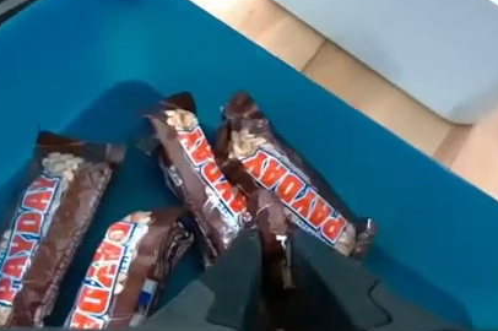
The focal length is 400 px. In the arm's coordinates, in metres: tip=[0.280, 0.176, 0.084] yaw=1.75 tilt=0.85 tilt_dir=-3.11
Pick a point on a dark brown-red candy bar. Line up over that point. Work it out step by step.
Dark brown-red candy bar: pixel (4, 297)
Going straight down, the gripper lands at: (233, 303)
Offset right in the picture ≈ -0.092 m
Offset up in the picture ≈ -0.004 m
Picture right, in the arm's axes = (cos(yaw), sin(yaw)) = (cos(1.75), sin(1.75)) = (-0.178, 0.984)
Picture up, in the arm's axes = (-sin(yaw), cos(yaw)) = (-0.984, -0.178)
Move = offset right × picture right + offset up × picture up = -0.092 × (-0.178, 0.984) + (-0.004) × (-0.984, -0.178) = (0.020, -0.090) m
New position = tip + move = (0.280, 0.176) + (0.020, -0.090) = (0.300, 0.086) m
Distance to move = √(0.020² + (-0.090)²) = 0.092 m
Already lined up (within 0.02 m)? 0.092 ≥ 0.02, so no
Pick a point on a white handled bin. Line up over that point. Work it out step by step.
White handled bin: pixel (445, 42)
Going straight down, the gripper lands at: (233, 303)
Offset right in the picture ≈ 0.107 m
Offset up in the picture ≈ 0.129 m
Picture right, in the arm's axes = (cos(yaw), sin(yaw)) = (cos(1.75), sin(1.75)) = (-0.178, 0.984)
Picture up, in the arm's axes = (-sin(yaw), cos(yaw)) = (-0.984, -0.178)
Move = offset right × picture right + offset up × picture up = 0.107 × (-0.178, 0.984) + 0.129 × (-0.984, -0.178) = (-0.146, 0.082) m
New position = tip + move = (0.280, 0.176) + (-0.146, 0.082) = (0.134, 0.258) m
Distance to move = √((-0.146)² + 0.082²) = 0.167 m
Already lined up (within 0.02 m)? 0.167 ≥ 0.02, so no
